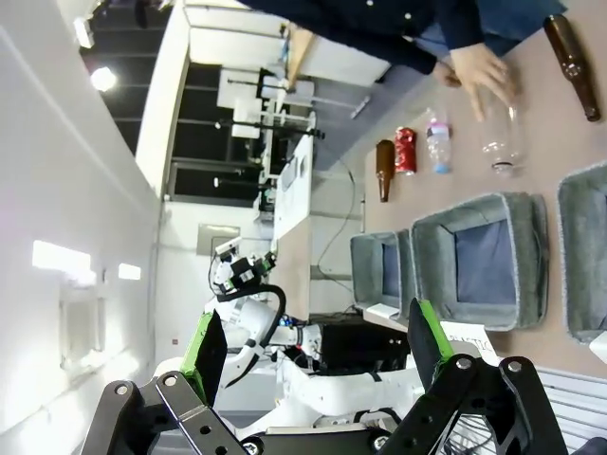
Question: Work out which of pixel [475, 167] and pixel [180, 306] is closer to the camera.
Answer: Pixel [475, 167]

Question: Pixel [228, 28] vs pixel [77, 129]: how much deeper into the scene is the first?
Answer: 2.08m

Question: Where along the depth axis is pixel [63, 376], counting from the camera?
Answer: 1.89m

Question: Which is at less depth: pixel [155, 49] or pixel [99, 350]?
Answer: Pixel [99, 350]

